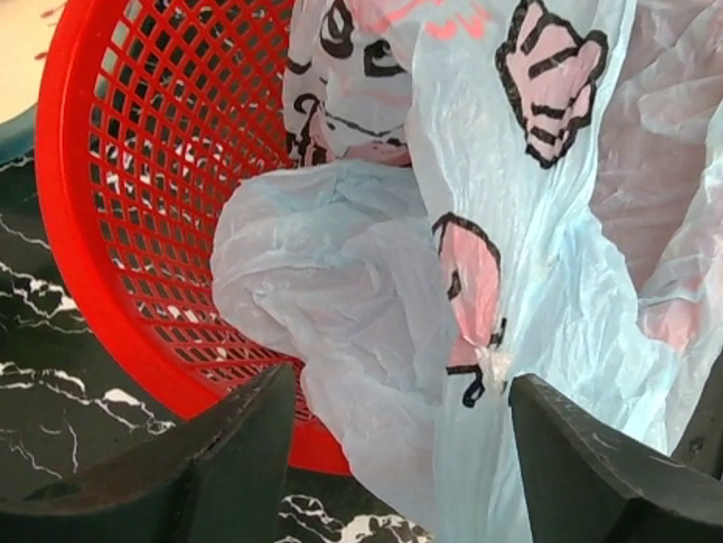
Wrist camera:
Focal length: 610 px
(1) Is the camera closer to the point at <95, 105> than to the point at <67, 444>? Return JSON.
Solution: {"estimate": true}
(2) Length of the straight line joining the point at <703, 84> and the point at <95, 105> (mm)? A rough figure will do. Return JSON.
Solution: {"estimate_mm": 220}
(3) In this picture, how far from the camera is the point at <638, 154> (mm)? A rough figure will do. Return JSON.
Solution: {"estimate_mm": 206}
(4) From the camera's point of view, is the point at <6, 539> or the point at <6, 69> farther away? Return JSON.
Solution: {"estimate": "point at <6, 69>"}
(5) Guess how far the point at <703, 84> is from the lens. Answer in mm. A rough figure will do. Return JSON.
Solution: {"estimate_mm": 193}
